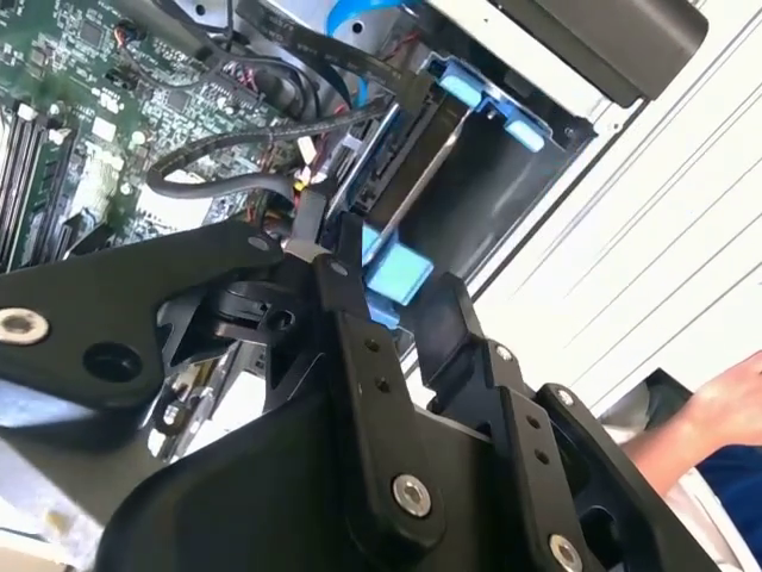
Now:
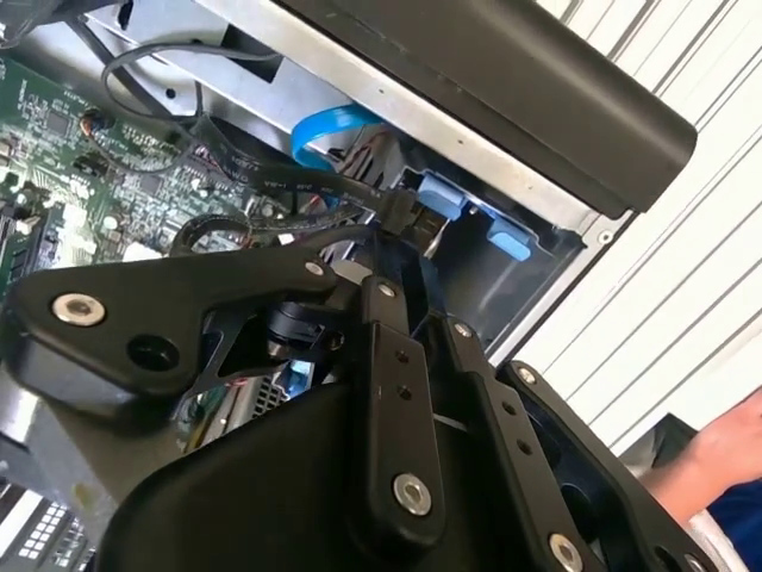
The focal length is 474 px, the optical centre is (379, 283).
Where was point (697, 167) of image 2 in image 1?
[710, 108]
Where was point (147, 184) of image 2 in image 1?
[174, 100]
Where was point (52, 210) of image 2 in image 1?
[83, 123]
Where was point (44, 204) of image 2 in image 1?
[75, 116]
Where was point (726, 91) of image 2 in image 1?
[746, 28]
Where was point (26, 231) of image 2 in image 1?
[58, 141]
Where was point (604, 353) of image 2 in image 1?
[607, 296]
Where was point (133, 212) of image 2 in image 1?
[160, 129]
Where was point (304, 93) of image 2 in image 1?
out of view
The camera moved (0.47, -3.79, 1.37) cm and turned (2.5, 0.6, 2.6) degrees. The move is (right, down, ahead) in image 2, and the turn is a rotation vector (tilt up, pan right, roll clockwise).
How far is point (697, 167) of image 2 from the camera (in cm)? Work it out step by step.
Match in image 1: (710, 108)
Lens distortion: small
Corrected for the turn = (710, 108) rotated by (-2.5, -0.6, -2.6) degrees = (690, 118)
Shift in y = 118 − 167 = -49 px
Pixels from centre = 118 − 283 = -165 px
Depth = (focal length × move down − pixels from centre × move ahead) / shift = (474 × (-3.79) − (-165) × 1.37) / (-49) = (-1796.46 − (-226.05)) / (-49) = -1570.41 / (-49) = 32.0 cm
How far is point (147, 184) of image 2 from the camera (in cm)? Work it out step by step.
Match in image 1: (174, 100)
Lens distortion: small
Corrected for the turn = (174, 100) rotated by (-2.5, -0.6, -2.6) degrees = (164, 132)
Shift in y = 132 − 184 = -52 px
Pixels from centre = 132 − 283 = -151 px
Depth = (focal length × move down − pixels from centre × move ahead) / shift = (474 × (-3.79) − (-151) × 1.37) / (-52) = (-1796.46 − (-206.87)) / (-52) = -1589.59 / (-52) = 30.6 cm
